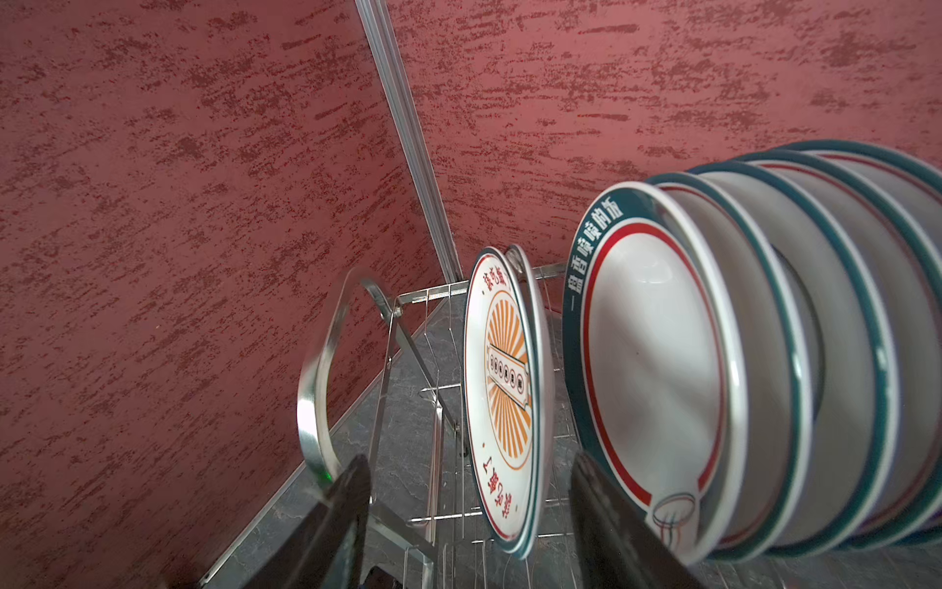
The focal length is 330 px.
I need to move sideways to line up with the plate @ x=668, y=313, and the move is 0.117m to the right.
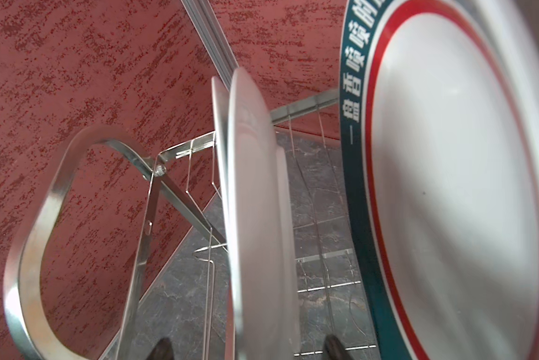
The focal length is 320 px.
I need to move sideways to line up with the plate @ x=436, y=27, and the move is 0.072m to the right.
